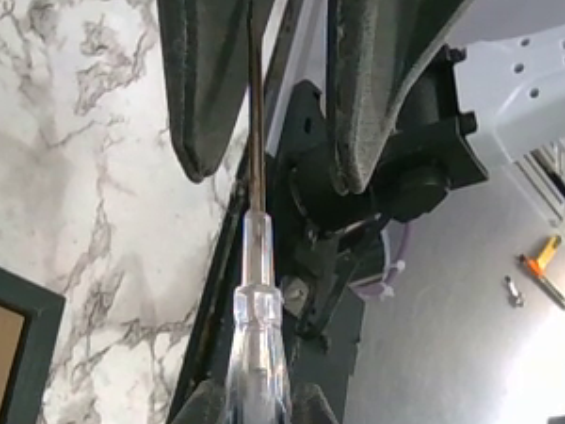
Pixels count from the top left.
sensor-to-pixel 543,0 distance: 73.8 centimetres
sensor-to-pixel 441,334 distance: 64.7 centimetres
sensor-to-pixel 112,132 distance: 44.0 centimetres
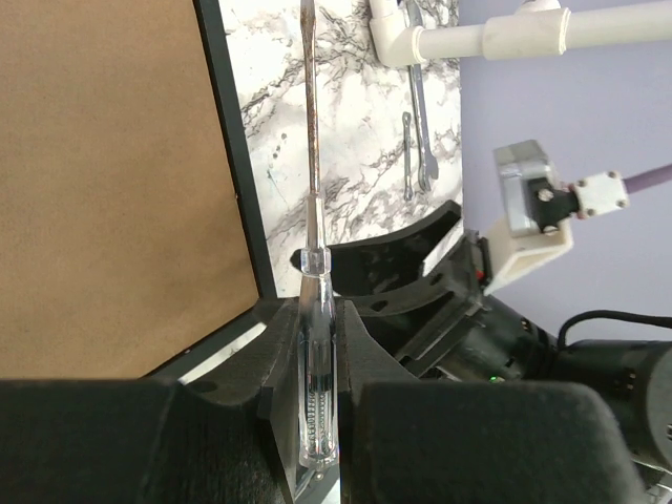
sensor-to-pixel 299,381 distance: 12.3 centimetres
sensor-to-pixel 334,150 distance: 39.8 centimetres
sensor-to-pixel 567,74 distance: 54.1 centimetres
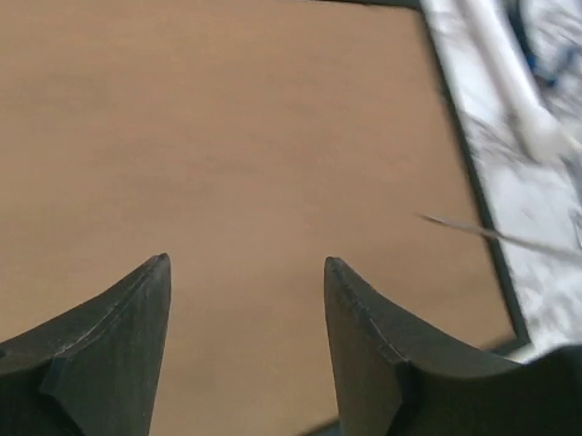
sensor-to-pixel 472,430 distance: 5.0 centimetres
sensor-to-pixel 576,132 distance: 46.0 centimetres
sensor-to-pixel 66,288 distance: 25.0 centimetres
